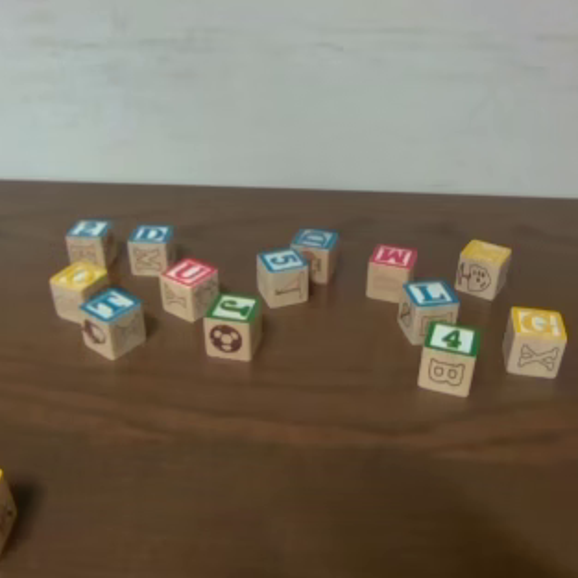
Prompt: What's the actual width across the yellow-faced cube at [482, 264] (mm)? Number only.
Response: 35

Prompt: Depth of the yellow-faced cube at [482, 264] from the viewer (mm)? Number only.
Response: 439

